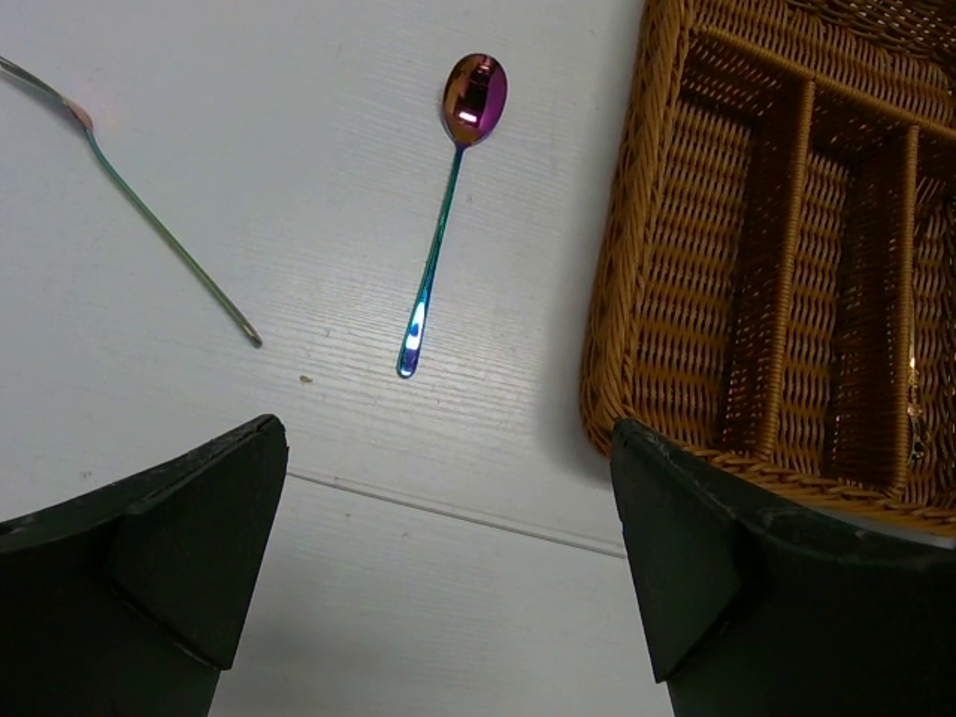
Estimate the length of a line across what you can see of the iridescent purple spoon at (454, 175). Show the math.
True span ≈ 20.8 cm
Endpoints: (404, 376), (484, 56)
Apparent span = √((484 − 404)² + (376 − 56)²) = 330 px
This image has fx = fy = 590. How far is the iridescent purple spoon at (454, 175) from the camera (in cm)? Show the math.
Depth = focal length × true span ÷ apparent span = 590 × 20.8 ÷ 330 = 37.2 cm
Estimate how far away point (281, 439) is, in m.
0.15
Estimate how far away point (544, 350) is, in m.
0.37
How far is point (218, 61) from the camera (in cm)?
35.5
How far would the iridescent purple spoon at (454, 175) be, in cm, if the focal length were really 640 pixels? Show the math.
Depth = focal length × true span ÷ apparent span = 640 × 20.8 ÷ 330 = 40.3 cm
